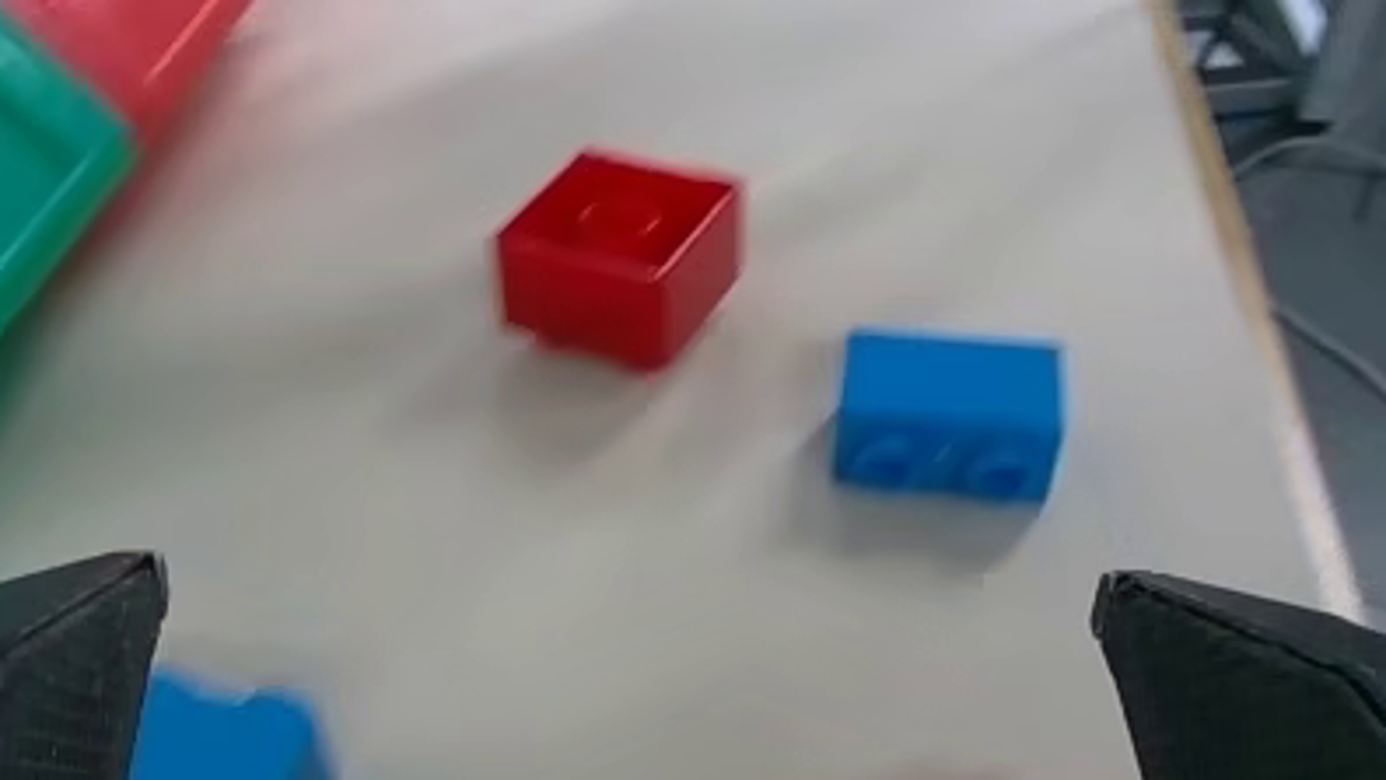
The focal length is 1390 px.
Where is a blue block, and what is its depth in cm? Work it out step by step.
Pixel: (943, 414)
Endpoints: (840, 407), (1063, 426)
Apparent span = sqrt((1063 - 840)^2 + (426 - 407)^2) = 224 px
True span ≈ 3.2 cm
Depth = focal length * true span / apparent span = 1390 * 3.2 / 224 = 19.9 cm
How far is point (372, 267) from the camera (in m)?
0.264
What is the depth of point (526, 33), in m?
0.325
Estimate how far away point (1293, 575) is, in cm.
18.5
